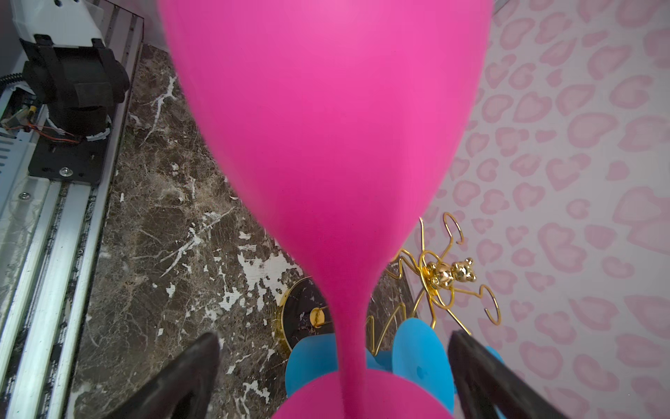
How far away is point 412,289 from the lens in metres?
0.73

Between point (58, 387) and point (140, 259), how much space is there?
5.91 inches

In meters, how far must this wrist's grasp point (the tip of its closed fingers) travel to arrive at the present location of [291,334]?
0.38

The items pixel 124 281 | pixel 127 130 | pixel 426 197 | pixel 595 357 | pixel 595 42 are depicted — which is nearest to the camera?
pixel 426 197

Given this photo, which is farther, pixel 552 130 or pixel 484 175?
pixel 484 175

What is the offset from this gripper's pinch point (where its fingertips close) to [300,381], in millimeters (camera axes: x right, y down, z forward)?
(-35, 126, 164)

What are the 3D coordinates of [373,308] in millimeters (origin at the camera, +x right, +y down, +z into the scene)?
(104, 233, 598)

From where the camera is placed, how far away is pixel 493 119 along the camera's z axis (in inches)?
24.72

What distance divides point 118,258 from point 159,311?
93 mm

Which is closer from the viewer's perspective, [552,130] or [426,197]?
[426,197]

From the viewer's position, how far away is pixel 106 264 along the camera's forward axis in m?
0.33

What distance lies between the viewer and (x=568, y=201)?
50.3 centimetres

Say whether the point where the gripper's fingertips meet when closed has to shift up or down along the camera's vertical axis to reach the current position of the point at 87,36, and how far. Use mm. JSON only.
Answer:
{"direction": "up", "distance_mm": 248}

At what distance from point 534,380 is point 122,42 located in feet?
3.63

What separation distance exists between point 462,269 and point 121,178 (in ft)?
1.71

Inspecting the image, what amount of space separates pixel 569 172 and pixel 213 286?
751 mm

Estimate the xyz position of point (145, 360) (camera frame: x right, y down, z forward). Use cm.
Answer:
(-25.3, 18.9, 31.5)

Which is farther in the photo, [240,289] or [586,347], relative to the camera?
[586,347]

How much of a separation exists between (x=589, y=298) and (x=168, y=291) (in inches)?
30.51

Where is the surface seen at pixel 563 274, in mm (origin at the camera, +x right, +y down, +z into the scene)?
(492, 128, 498)

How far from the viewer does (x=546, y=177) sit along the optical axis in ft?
1.75

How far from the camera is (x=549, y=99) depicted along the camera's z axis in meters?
0.54

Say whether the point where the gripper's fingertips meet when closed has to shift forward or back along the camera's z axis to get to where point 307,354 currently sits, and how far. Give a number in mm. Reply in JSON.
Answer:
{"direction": "forward", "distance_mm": 180}

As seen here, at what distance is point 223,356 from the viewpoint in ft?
1.21

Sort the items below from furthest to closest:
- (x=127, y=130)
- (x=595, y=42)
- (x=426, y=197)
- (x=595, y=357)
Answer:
(x=595, y=42)
(x=595, y=357)
(x=127, y=130)
(x=426, y=197)

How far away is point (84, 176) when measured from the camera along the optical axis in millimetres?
353

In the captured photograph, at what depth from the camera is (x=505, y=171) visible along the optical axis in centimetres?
59.5
